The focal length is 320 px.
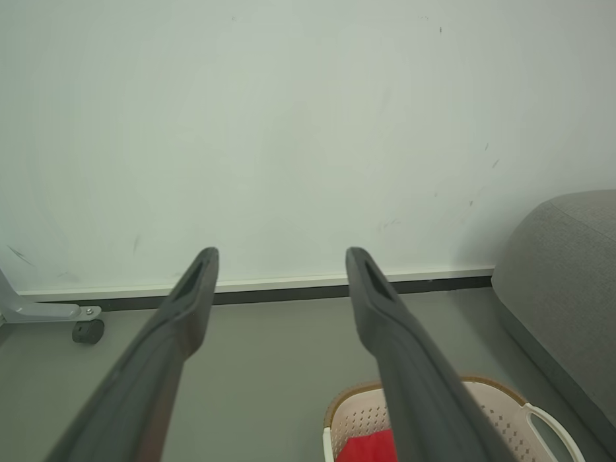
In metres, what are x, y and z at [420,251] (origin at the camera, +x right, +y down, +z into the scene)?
(0.266, 0.048, 0.780)

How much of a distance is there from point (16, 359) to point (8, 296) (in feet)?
0.44

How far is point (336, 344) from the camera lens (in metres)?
0.69

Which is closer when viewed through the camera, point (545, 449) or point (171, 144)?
point (545, 449)

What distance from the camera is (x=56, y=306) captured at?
0.62m

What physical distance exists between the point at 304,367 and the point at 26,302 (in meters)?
0.61

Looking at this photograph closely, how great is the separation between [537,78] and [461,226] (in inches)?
12.52

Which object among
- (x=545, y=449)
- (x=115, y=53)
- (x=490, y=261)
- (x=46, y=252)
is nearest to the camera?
(x=545, y=449)

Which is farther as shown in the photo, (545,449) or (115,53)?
(115,53)

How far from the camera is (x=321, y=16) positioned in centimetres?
53.1

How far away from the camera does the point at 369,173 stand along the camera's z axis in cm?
67.0

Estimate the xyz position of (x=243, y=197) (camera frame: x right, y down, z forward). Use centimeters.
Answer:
(-13.3, -6.9, 65.1)

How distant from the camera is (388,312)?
8.7cm

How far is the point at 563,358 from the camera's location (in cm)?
53.4

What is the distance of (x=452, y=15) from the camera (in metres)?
0.56

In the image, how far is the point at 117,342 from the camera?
64.3cm

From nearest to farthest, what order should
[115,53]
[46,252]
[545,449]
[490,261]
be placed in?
[545,449] → [115,53] → [46,252] → [490,261]

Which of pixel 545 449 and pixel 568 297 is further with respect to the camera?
pixel 568 297

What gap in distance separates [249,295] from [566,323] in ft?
2.00

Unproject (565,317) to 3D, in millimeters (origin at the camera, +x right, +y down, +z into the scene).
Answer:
(420, 141, 534)

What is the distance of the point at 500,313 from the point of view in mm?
694

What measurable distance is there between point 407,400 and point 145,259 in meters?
0.72

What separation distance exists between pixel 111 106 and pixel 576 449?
2.751 ft
